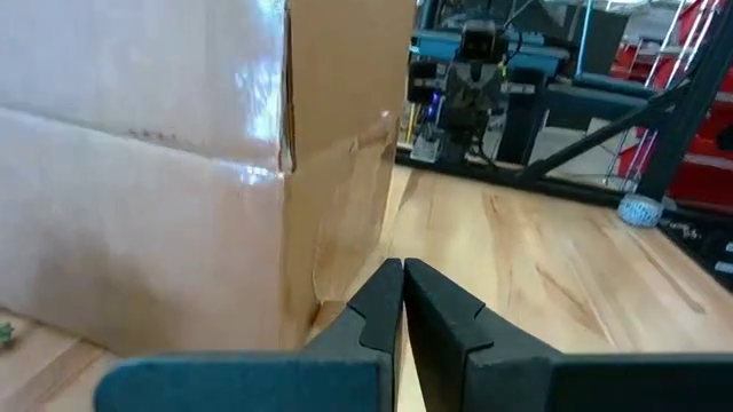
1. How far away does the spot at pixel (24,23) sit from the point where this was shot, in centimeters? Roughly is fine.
Depth: 19 centimeters.
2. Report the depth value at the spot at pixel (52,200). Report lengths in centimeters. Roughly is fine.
Approximately 23 centimeters.
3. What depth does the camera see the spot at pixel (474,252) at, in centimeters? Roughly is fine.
Roughly 48 centimeters.
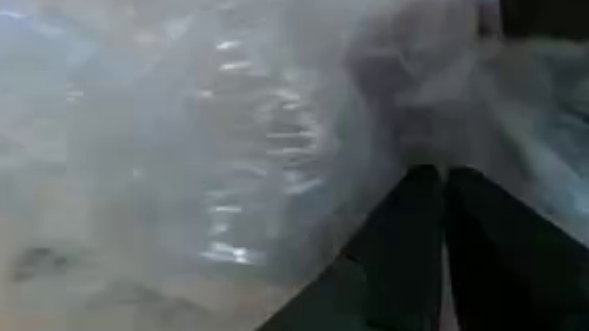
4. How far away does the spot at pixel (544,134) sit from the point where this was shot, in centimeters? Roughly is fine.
Depth: 10 centimeters.
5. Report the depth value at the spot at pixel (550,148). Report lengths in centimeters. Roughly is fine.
Approximately 10 centimeters.
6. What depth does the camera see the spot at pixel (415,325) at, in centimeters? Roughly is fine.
Roughly 6 centimeters.
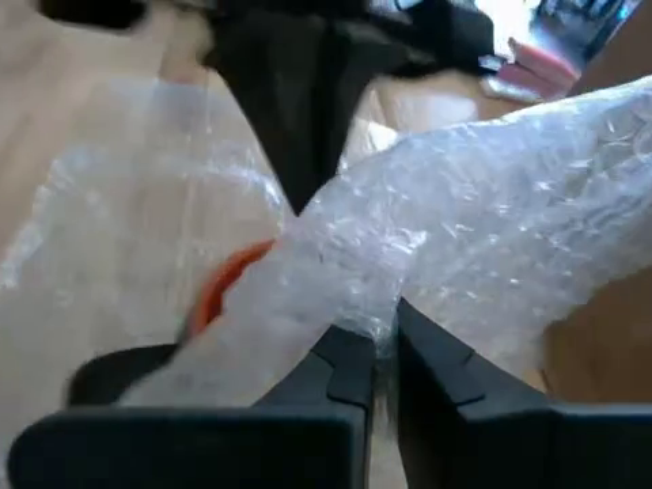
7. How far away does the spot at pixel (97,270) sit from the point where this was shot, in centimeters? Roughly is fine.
Depth: 27 centimeters.
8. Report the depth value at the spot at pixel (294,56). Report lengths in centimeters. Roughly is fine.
Approximately 16 centimeters.
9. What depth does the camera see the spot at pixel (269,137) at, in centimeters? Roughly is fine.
Roughly 18 centimeters.
